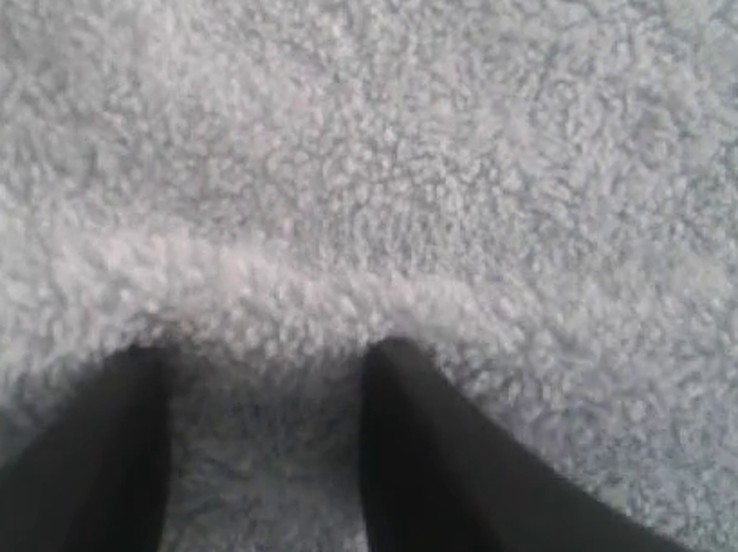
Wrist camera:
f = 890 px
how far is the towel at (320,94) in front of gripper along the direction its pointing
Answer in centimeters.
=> 2.6
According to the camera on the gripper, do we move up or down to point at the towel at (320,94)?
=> up
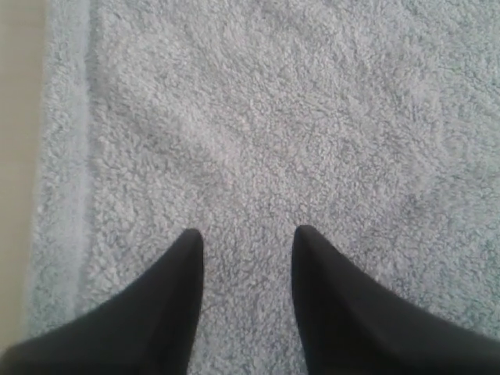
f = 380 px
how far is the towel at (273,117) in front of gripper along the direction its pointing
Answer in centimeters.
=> 7.9
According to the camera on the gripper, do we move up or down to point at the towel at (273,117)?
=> up
